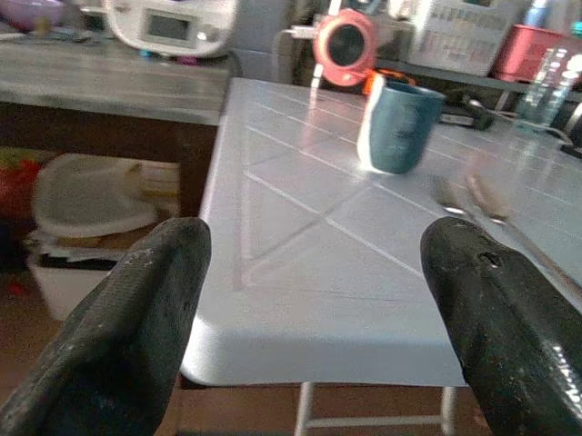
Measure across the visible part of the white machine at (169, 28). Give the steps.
True span ≈ 27.3 cm
Endpoints: (111, 28), (232, 28)
Apparent span = 232 − 111 = 121 px
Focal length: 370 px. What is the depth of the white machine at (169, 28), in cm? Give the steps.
Distance = focal length × true span ÷ apparent span = 370 × 27.3 ÷ 121 = 83.5 cm
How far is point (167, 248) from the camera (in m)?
0.077
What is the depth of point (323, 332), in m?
0.181
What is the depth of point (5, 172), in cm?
107.5
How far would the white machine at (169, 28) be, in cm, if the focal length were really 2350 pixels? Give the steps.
Distance = focal length × true span ÷ apparent span = 2350 × 27.3 ÷ 121 = 530.2 cm
